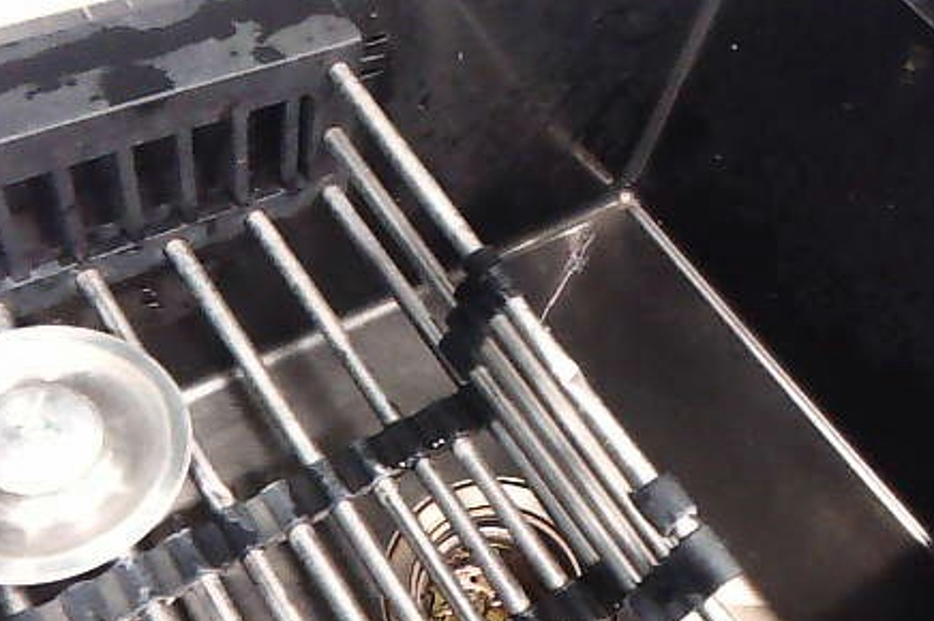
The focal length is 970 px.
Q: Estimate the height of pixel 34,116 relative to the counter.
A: It's 0.0 cm up.
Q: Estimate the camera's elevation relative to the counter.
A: It's 21.9 cm up.
